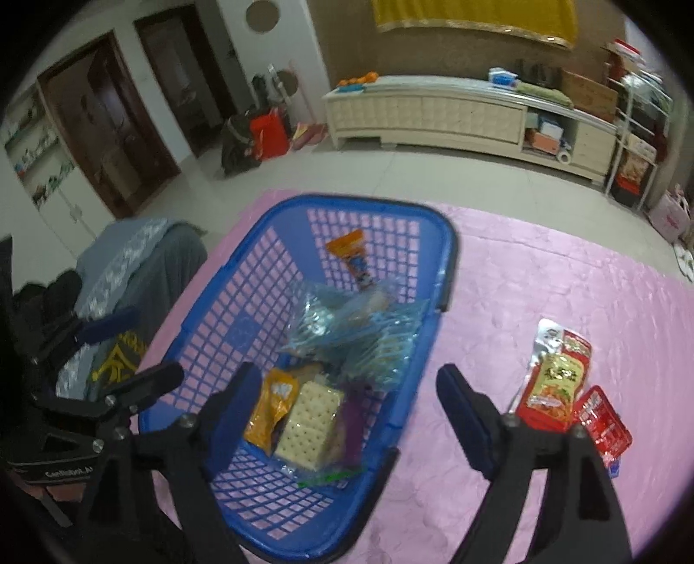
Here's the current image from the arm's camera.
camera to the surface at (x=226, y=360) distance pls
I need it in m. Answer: Close to 0.223 metres.
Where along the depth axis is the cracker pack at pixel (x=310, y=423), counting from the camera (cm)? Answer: Maybe 21.3 centimetres.
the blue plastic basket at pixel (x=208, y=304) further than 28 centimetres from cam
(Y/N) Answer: N
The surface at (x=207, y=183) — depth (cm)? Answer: Its depth is about 173.4 centimetres.
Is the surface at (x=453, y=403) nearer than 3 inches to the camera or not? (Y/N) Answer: N
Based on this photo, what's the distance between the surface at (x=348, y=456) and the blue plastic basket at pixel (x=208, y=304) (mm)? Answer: Straight line: 179 millimetres.
